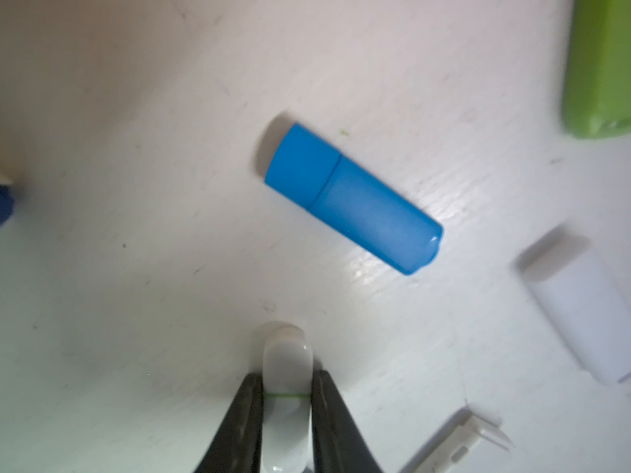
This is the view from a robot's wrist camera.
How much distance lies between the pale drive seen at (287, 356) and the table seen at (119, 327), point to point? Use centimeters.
About 5.5cm
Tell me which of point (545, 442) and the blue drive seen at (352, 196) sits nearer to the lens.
The blue drive seen at (352, 196)
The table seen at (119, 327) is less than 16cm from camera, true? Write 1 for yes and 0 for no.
1
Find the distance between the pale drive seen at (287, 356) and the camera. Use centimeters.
About 8.6cm
